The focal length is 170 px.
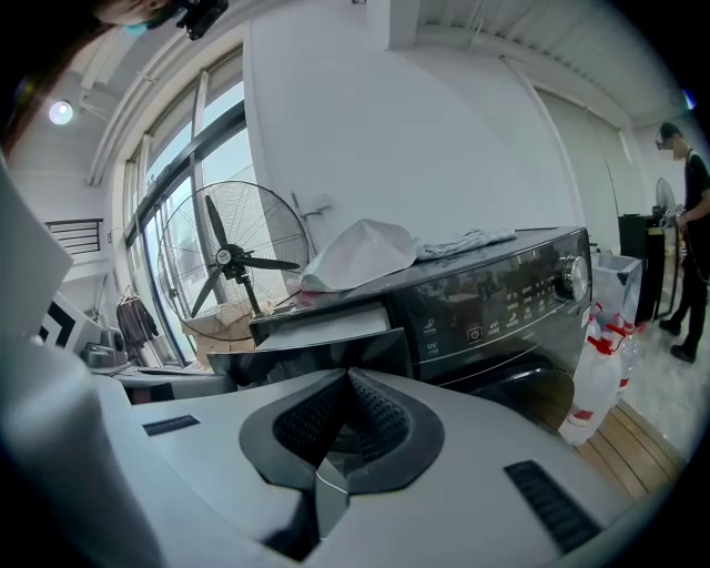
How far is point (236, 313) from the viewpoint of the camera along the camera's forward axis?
39.76 inches

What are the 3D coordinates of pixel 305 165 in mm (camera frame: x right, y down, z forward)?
(-259, -680, 809)

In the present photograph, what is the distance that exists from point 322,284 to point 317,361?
0.352 ft

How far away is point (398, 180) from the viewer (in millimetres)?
780

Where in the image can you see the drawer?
(322, 333)

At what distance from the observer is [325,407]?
80 mm

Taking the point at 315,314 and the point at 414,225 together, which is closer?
the point at 315,314

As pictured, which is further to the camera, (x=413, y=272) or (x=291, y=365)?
(x=413, y=272)

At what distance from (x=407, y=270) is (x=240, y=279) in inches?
30.93

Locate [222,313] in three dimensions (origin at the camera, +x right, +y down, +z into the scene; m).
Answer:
(-0.816, 0.173, 0.898)

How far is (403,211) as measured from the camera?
2.665ft

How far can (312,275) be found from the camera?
0.647ft

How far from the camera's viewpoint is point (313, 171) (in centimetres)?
81.3

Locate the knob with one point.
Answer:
(571,277)

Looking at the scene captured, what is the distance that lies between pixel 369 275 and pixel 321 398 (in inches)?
6.76

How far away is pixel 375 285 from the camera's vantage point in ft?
0.645

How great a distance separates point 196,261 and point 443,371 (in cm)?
211.7

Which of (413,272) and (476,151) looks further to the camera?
(476,151)

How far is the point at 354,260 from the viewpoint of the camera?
0.731 feet
